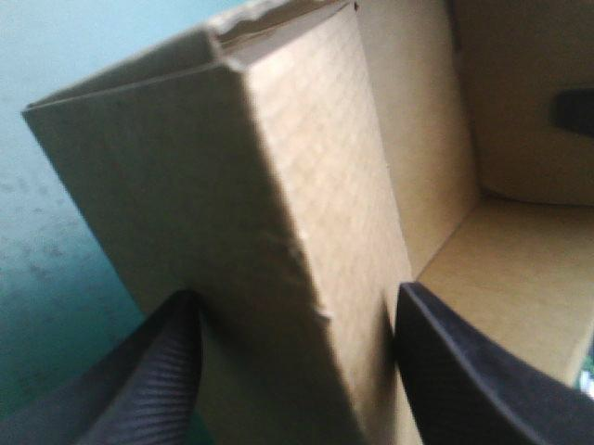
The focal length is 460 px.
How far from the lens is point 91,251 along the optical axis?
0.29 metres

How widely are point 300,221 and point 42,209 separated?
25.2 cm

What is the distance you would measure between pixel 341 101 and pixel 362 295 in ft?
0.15

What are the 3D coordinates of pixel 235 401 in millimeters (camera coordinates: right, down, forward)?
(-19, 65, 148)

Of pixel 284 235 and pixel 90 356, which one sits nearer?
pixel 284 235

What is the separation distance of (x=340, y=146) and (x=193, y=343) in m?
0.06

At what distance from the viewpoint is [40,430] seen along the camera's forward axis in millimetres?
63

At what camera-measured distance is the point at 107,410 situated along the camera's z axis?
6.8cm

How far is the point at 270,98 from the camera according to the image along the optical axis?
0.246 ft

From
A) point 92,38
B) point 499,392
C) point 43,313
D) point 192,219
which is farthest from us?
point 92,38

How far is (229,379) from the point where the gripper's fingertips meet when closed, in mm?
37

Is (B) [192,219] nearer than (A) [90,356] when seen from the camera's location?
Yes

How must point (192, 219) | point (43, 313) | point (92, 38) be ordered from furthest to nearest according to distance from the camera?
point (92, 38)
point (43, 313)
point (192, 219)

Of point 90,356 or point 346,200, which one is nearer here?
point 346,200

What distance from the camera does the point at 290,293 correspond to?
0.09 metres

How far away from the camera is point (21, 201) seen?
276mm

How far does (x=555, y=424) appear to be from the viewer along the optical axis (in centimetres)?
6.0

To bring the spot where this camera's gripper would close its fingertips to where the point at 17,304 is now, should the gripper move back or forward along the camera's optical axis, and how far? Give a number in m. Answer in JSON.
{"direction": "forward", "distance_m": 0.134}

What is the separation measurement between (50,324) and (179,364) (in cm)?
20.1

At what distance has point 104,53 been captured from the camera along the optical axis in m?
0.36

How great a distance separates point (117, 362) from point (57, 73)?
0.30 m

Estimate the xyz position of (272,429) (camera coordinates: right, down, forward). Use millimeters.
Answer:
(-6, 69, 138)

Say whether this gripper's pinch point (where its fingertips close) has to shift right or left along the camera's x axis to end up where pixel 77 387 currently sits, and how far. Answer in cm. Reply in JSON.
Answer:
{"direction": "left", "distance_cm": 3.7}

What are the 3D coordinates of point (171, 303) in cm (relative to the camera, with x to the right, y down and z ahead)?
(-2.8, 2.4, 10.7)

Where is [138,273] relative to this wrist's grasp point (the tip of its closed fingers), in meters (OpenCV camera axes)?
(-0.051, -0.008, 0.027)

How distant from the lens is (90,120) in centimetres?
11.1

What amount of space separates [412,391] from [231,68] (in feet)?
0.27
